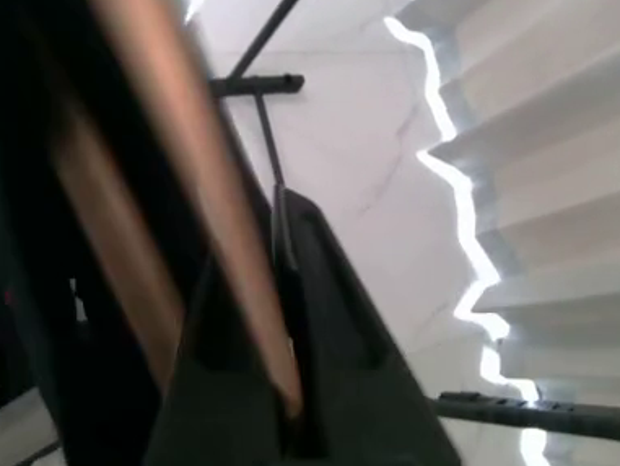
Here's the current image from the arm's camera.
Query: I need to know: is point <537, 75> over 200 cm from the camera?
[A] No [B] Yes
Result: [A]
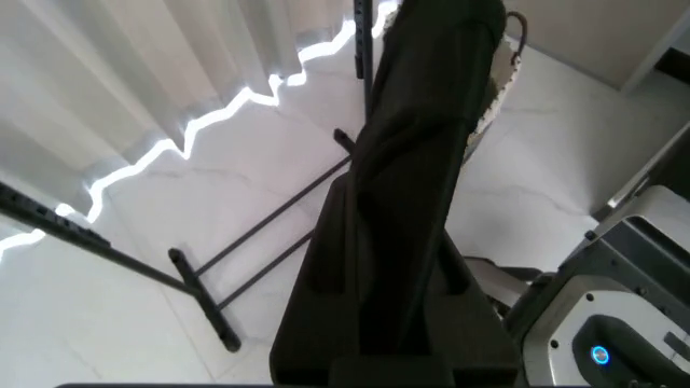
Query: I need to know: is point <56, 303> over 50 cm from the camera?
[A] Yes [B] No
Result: [A]
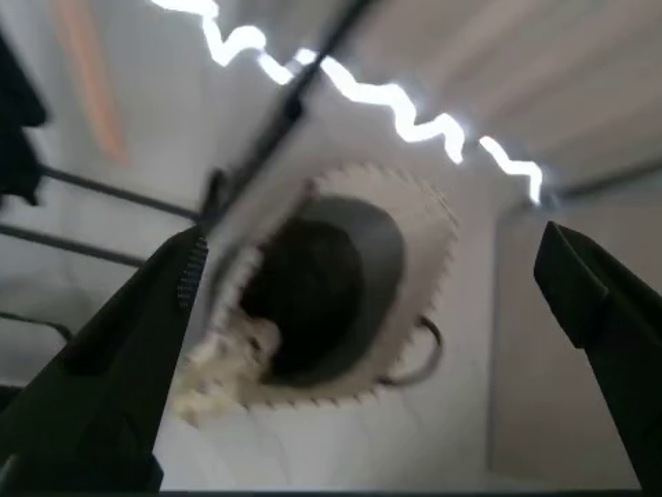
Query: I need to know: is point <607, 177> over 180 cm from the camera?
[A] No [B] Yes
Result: [A]
